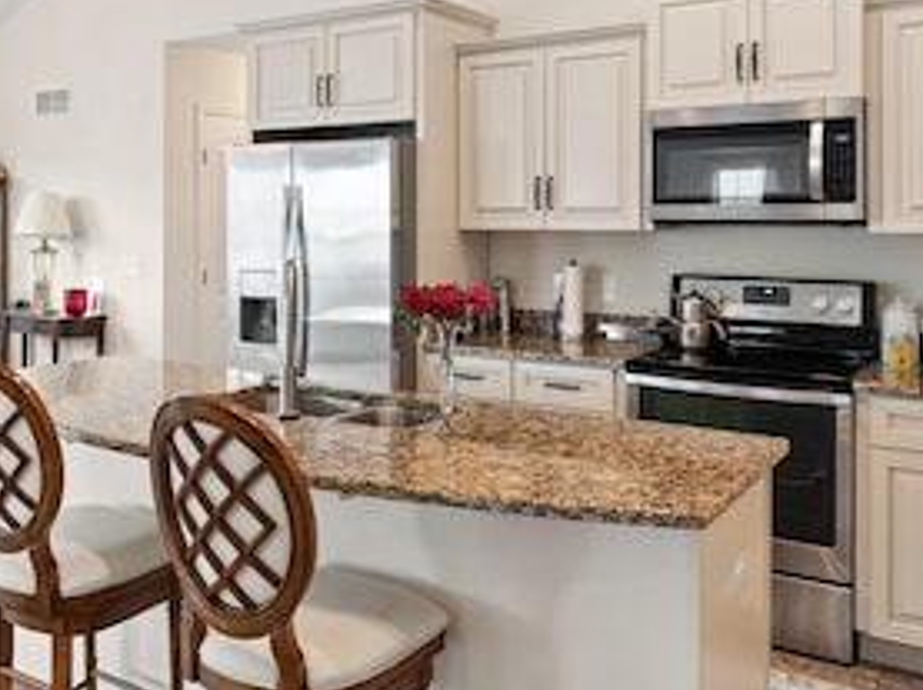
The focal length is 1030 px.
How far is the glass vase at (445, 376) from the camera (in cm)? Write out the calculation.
Edge pixels: (447, 323), (447, 430)
True size ≈ 27.2 cm
Apparent size = 430 - 323 = 107 px
Distance from the camera = focal length · true size / apparent size = 1030 · 27.2 / 107 = 261.8 cm
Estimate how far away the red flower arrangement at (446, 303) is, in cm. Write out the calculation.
Edge pixels: (398, 306), (495, 306)
True size ≈ 24.2 cm
Apparent size = 495 - 398 = 97 px
Distance from the camera = focal length · true size / apparent size = 1030 · 24.2 / 97 = 257.0 cm
